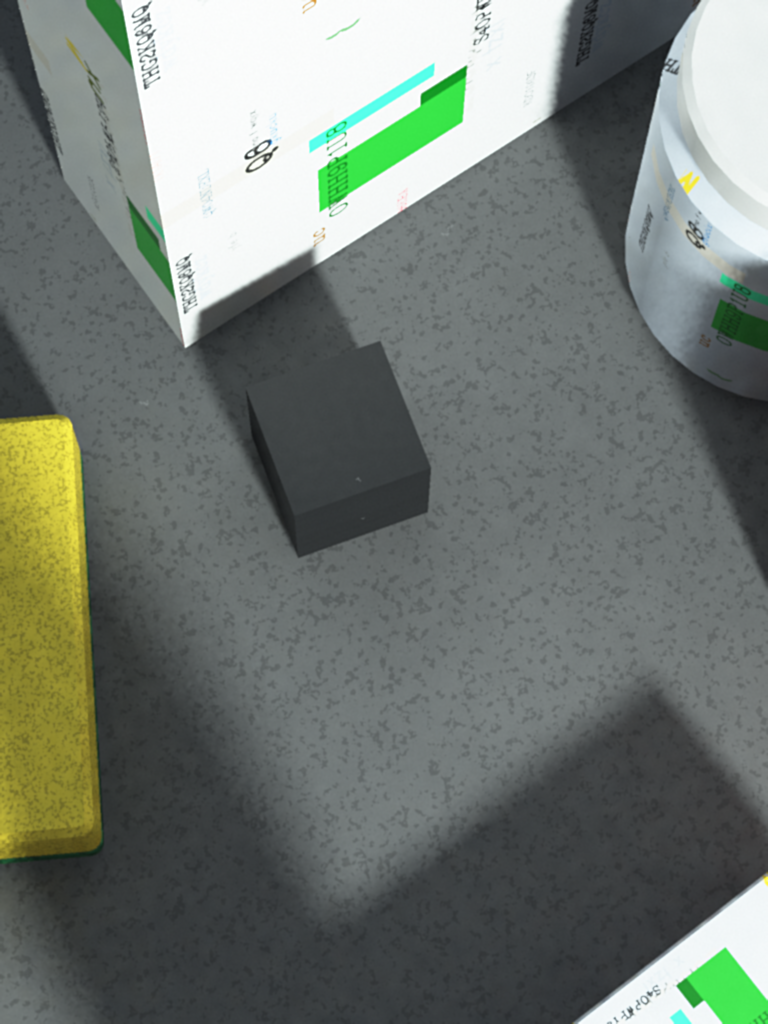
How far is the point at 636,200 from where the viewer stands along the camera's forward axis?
0.660 metres

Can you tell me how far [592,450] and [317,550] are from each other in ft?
0.253

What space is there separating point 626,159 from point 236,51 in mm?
176

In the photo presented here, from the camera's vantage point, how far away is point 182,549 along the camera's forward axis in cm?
66.8

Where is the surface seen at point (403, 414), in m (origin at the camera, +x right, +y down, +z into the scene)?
(0.005, -0.024, 0.641)

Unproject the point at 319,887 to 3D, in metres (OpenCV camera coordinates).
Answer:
(-0.016, 0.093, 0.641)

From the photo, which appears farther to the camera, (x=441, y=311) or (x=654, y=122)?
(x=441, y=311)

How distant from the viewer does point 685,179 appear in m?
0.601

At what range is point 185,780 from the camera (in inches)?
25.55

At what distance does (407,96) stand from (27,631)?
0.529ft

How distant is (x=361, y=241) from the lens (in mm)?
695

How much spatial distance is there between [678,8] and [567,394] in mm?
111

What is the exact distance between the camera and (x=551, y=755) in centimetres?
65.1

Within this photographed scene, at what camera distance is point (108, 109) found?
585 mm

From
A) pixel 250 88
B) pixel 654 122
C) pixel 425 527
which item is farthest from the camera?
pixel 425 527

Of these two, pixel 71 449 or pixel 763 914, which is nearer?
pixel 763 914

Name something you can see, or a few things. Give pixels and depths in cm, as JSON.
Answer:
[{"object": "cube", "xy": [339, 449], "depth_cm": 63.8}]

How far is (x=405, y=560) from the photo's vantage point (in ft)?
2.188
